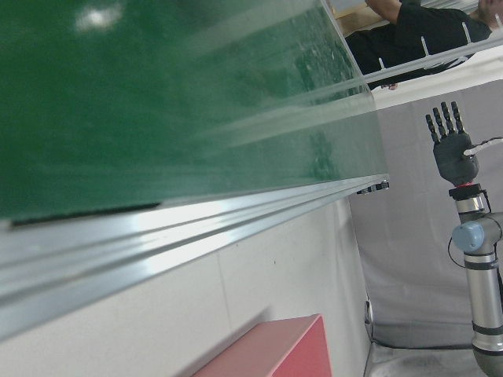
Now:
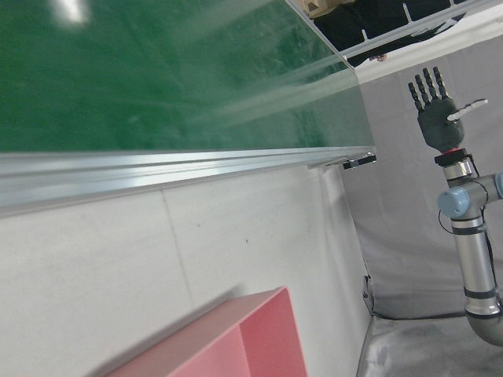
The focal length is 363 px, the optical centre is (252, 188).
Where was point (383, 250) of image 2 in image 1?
[386, 276]
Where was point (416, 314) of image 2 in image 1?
[415, 344]
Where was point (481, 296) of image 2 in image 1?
[490, 332]
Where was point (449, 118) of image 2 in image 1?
[465, 153]
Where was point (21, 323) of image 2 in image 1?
[91, 343]
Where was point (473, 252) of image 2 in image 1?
[484, 288]
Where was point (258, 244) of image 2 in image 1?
[283, 266]
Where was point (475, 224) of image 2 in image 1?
[488, 259]
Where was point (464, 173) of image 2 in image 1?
[476, 207]
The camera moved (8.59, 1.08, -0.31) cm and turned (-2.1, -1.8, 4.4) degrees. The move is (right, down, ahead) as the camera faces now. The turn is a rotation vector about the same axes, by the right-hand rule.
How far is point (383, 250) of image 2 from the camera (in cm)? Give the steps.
In image 1: (386, 276)
Lens distortion: small
Corrected for the turn = (386, 276) rotated by (2.1, 1.8, -4.4) degrees = (404, 252)
Shift in x = 404 − 383 = 21 px
Pixels from centre = 404 − 252 = 152 px
Depth = (focal length × move right − pixels from centre × move ahead) ÷ shift = (363 × 8.59 − 152 × (-0.31)) ÷ 21 = (3118.17 − (-47.12)) ÷ 21 = 3165.29 ÷ 21 = 150.7 cm
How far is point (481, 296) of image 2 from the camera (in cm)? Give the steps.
In image 1: (490, 332)
Lens distortion: small
Corrected for the turn = (490, 332) rotated by (2.1, 1.8, -4.4) degrees = (513, 301)
Shift in x = 513 − 481 = 32 px
Pixels from centre = 513 − 252 = 261 px
Depth = (focal length × move right − pixels from centre × move ahead) ÷ shift = (363 × 8.59 − 261 × (-0.31)) ÷ 32 = (3118.17 − (-80.91)) ÷ 32 = 3199.08 ÷ 32 = 100.0 cm
